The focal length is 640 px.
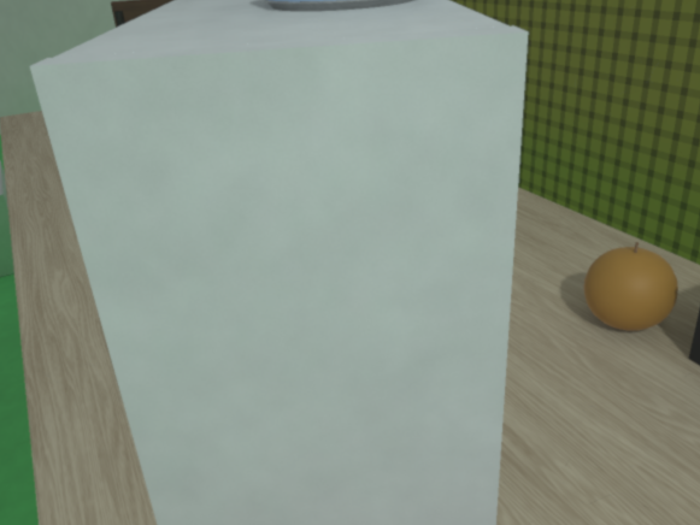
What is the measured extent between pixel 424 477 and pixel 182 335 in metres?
0.133

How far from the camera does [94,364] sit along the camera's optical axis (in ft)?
1.966

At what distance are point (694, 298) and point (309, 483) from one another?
0.503 metres

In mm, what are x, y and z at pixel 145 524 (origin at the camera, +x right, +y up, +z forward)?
(-137, -175, 428)

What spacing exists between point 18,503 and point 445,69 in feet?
4.710

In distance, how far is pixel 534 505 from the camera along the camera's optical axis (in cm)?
42.3

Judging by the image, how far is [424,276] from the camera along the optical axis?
10.02 inches

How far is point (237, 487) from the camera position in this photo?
0.299 metres

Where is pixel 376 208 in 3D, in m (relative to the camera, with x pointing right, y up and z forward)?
(0.010, 0.020, 0.240)

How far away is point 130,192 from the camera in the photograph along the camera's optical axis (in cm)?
23.2

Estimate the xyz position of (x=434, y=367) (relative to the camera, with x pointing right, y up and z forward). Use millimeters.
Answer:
(36, -45, 275)

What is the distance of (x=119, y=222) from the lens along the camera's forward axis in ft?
0.776

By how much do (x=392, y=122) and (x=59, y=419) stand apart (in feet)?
1.428

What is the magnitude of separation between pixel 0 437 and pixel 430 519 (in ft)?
4.935

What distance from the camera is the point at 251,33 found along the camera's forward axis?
258 mm

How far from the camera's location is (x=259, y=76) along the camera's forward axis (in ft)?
0.709

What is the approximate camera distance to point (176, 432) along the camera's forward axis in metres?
0.282

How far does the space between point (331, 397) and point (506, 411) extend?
270 millimetres
